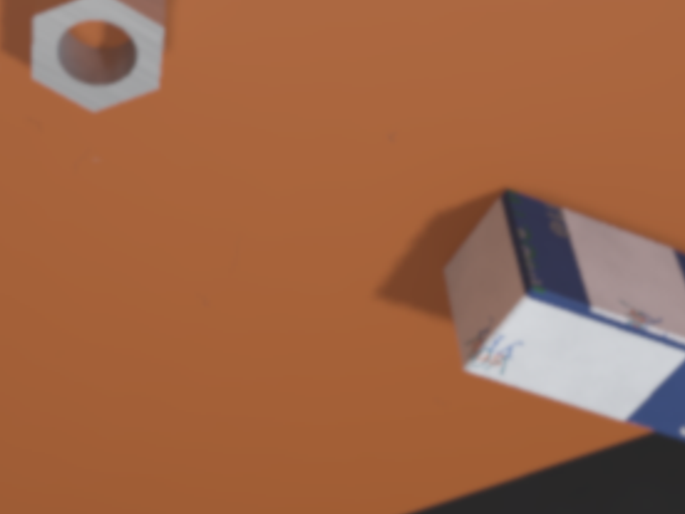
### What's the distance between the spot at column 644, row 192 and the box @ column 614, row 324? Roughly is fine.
5 cm

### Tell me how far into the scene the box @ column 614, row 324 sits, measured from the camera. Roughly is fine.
38 cm

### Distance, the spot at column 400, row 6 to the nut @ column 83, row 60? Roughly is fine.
8 cm

